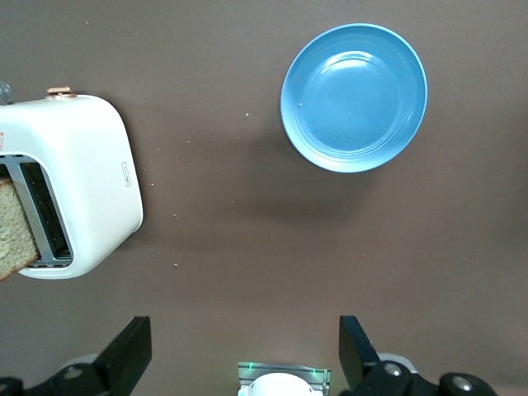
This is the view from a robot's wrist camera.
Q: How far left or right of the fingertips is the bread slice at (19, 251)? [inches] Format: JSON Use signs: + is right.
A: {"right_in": -11.6}
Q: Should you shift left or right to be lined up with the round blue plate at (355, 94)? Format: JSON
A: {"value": "right"}
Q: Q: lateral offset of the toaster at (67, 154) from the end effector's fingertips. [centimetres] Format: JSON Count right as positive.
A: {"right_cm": -22.2}
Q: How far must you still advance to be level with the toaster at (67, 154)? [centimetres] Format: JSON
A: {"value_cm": 21.3}
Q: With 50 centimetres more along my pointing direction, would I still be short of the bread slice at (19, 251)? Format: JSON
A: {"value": false}
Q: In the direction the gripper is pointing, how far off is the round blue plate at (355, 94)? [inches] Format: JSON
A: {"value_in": 12.0}
